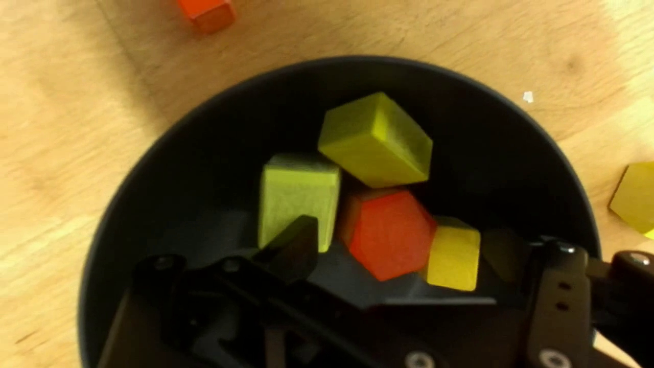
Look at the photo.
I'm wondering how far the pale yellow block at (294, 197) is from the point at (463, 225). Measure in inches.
2.6
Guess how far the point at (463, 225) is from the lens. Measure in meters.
0.146
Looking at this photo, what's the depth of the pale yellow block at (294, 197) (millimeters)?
141
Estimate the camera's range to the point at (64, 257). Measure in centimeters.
16.8
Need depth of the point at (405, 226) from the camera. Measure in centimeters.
15.2
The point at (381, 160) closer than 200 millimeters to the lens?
yes
